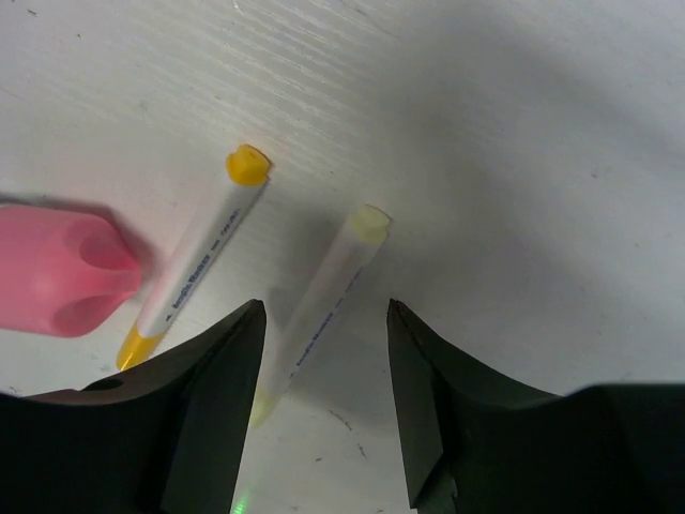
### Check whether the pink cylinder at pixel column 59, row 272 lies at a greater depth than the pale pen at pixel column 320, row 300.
No.

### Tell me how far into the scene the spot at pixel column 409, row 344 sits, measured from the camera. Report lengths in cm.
10.5

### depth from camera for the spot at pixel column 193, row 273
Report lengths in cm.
15.3

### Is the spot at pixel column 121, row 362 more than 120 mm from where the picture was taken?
Yes.

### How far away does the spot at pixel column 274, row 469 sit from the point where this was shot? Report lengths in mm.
225

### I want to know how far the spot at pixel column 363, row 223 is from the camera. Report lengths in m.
0.133

